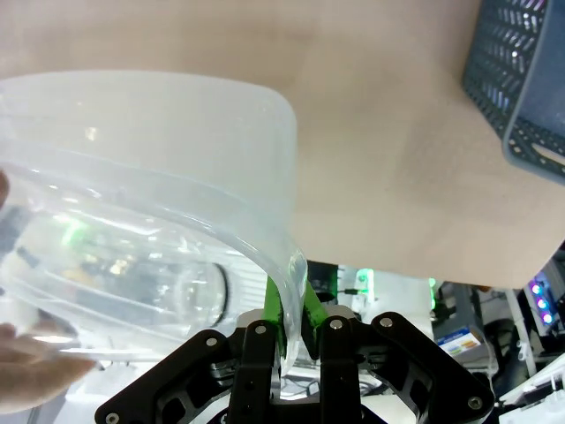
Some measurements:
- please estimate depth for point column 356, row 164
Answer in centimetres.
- Around 35.8 cm.
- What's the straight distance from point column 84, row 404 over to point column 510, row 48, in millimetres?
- Looks like 1305 mm.
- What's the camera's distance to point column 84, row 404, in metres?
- Maybe 0.806 m.
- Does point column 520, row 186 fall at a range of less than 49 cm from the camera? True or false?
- True.
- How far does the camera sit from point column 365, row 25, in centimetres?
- Close to 25.5 cm.
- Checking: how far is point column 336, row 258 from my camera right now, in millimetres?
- The depth is 465 mm.
